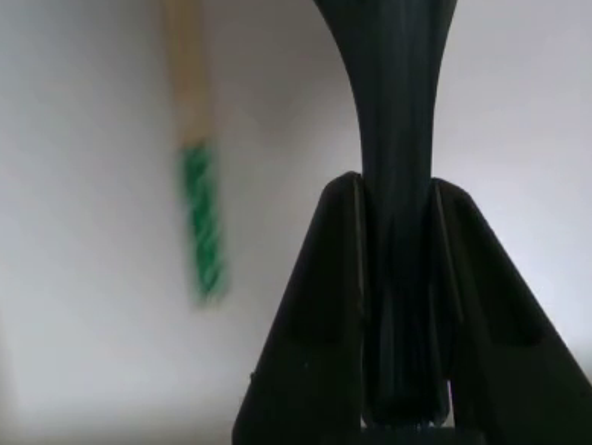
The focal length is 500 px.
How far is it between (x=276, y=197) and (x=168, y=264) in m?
0.061

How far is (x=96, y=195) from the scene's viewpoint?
0.242 metres

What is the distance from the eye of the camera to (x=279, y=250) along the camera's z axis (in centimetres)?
24.5

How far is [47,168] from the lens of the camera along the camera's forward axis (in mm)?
238

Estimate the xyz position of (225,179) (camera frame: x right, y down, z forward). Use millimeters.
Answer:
(-32, -20, 238)

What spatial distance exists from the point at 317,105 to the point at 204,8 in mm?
65

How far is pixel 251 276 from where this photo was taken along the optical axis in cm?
24.8

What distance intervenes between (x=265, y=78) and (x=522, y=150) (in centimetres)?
12.8

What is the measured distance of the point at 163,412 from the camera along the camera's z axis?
0.268 metres

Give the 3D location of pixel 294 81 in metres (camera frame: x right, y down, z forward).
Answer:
(0.000, -0.065, 0.229)

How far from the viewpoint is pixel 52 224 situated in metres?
0.244

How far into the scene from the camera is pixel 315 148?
9.22 inches

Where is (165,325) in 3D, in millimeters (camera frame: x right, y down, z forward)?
(-63, 50, 255)

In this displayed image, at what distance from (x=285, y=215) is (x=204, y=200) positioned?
3.8 centimetres

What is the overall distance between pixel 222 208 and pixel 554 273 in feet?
0.556

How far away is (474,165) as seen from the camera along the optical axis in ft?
0.762

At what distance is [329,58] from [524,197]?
0.381 ft

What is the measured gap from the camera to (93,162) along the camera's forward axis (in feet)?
0.784
